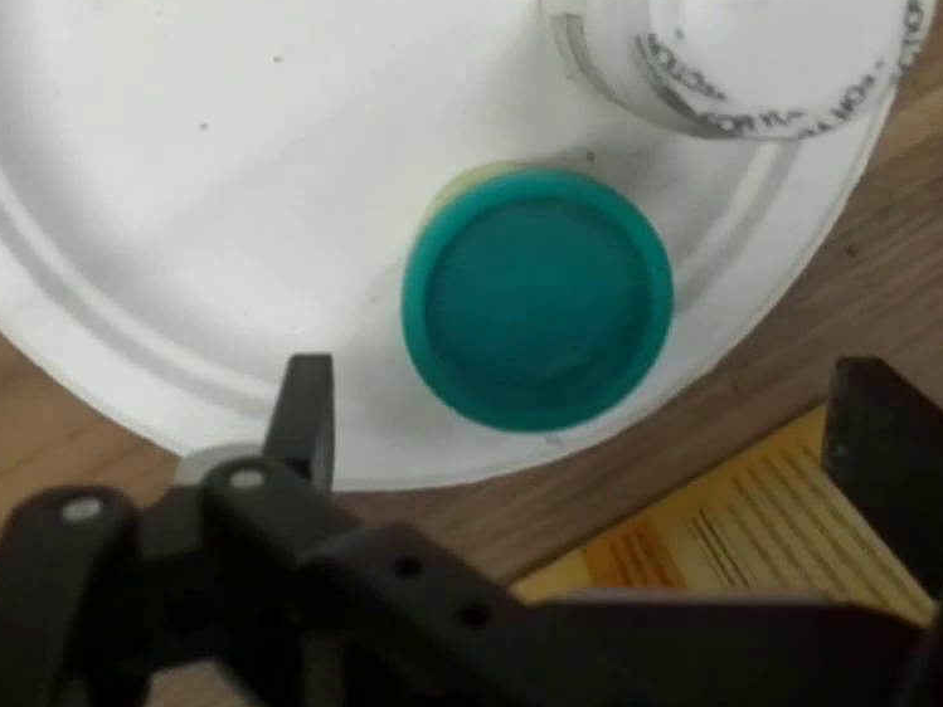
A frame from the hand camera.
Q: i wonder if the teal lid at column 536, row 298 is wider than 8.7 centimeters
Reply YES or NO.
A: NO
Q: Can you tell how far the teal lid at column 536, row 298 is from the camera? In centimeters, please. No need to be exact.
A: 17 centimeters
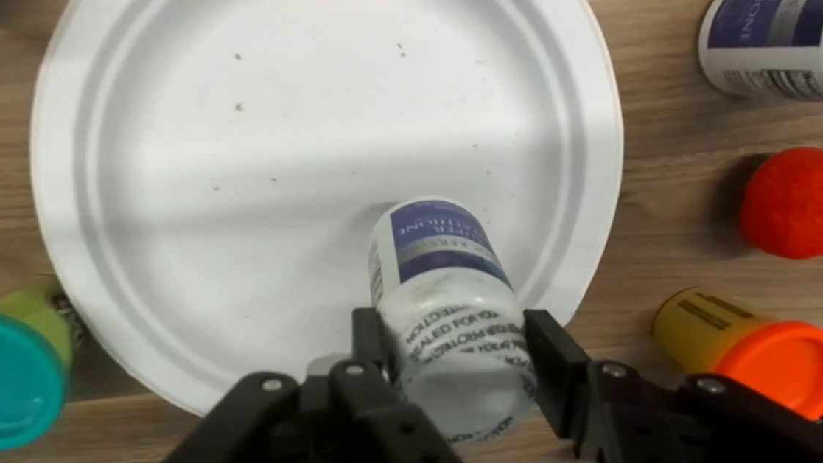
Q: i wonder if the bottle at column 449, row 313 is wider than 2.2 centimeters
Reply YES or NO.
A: YES
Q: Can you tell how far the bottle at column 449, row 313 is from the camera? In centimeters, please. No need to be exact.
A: 14 centimeters
